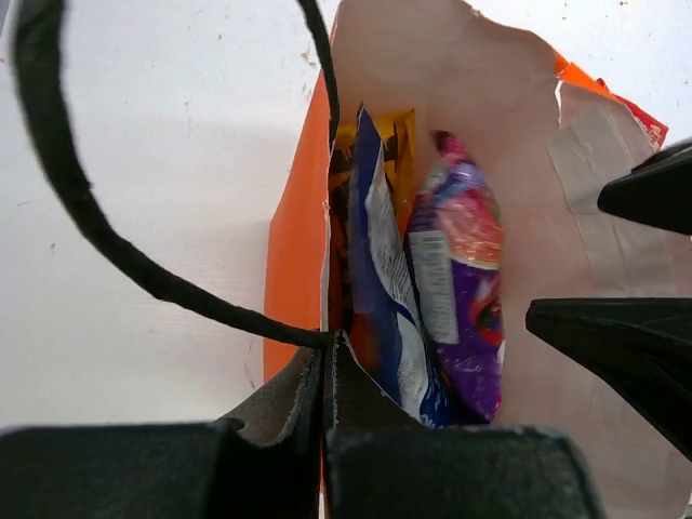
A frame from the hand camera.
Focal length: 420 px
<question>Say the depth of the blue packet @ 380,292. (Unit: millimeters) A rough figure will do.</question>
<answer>183 mm</answer>
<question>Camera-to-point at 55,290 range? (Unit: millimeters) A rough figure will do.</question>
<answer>360 mm</answer>
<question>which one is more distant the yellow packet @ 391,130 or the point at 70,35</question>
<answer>The point at 70,35</answer>
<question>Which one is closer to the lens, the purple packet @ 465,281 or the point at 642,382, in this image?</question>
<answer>The point at 642,382</answer>
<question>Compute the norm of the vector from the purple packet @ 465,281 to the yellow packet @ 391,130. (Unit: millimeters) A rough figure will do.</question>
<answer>89 mm</answer>
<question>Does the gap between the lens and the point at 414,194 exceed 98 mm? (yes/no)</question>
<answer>Yes</answer>
